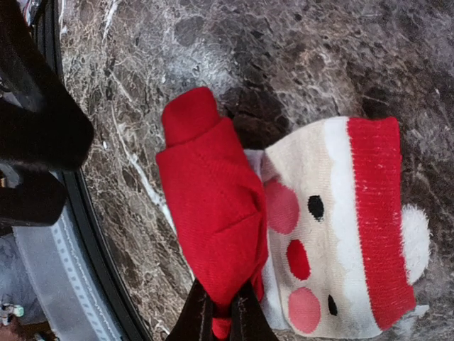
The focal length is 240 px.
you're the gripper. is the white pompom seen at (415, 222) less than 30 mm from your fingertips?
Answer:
No.
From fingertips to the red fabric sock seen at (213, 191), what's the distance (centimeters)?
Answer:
5.3 cm.
